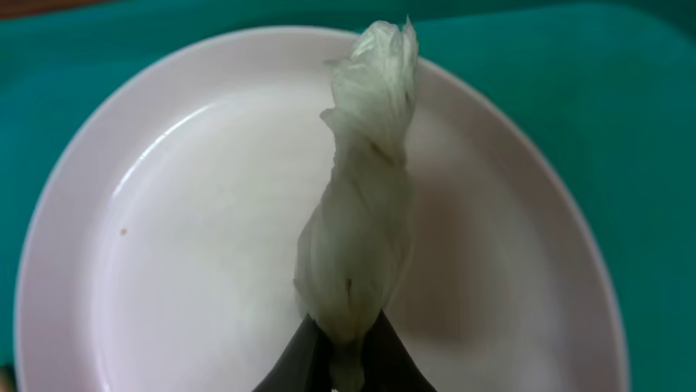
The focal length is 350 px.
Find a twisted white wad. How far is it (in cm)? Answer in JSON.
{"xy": [364, 207], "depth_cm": 11.2}
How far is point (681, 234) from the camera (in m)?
0.102
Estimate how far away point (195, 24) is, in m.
0.132
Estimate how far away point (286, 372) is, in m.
0.060
